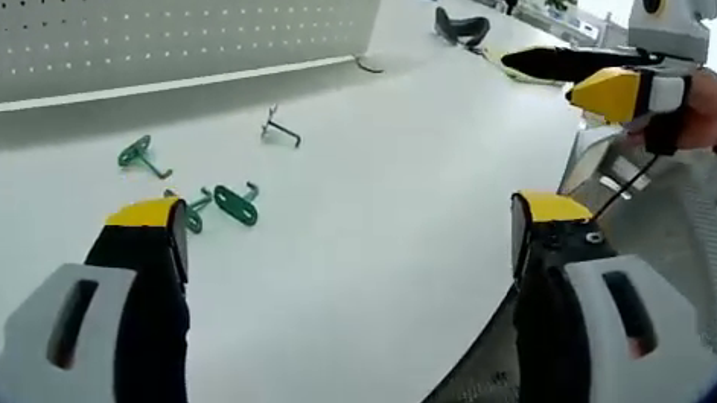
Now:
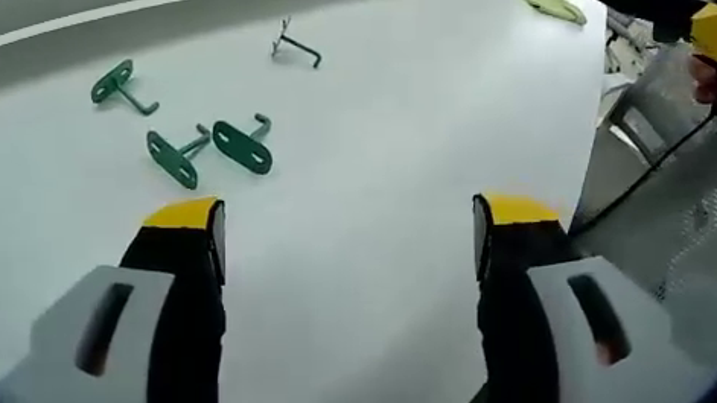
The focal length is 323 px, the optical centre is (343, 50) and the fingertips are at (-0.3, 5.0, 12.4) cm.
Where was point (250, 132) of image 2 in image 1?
[242, 195]
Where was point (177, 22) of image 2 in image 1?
[182, 105]
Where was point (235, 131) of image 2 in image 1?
[230, 193]
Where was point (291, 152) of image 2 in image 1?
[278, 216]
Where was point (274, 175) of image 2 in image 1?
[261, 228]
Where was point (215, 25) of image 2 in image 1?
[215, 110]
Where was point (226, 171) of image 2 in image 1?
[223, 221]
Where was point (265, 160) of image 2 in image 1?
[253, 215]
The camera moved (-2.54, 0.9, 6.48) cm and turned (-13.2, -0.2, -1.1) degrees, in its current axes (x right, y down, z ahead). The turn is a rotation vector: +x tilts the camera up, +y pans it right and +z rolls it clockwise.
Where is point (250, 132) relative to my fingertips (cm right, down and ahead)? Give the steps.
Same point in image 1: (242, 195)
Lens distortion: too large to triangulate
Estimated depth ≈ 21.2 cm
Right of the camera ≈ -6.5 cm
Down from the camera ≈ 5.7 cm
From the fingertips = (right, down, depth) - fingertips = (-6.5, 5.7, 21.2) - (-0.3, 5.0, 12.4) = (-6.2, 0.7, 8.8) cm
Between the fingers? no
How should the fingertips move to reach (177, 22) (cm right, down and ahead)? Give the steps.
Same point in image 1: (182, 105)
Lens distortion: too large to triangulate
Estimated depth ≈ 28.9 cm
Right of the camera ≈ -16.5 cm
Down from the camera ≈ -2.8 cm
From the fingertips = (right, down, depth) - fingertips = (-16.5, -2.8, 28.9) - (-0.3, 5.0, 12.4) = (-16.2, -7.8, 16.5) cm
Between the fingers? no
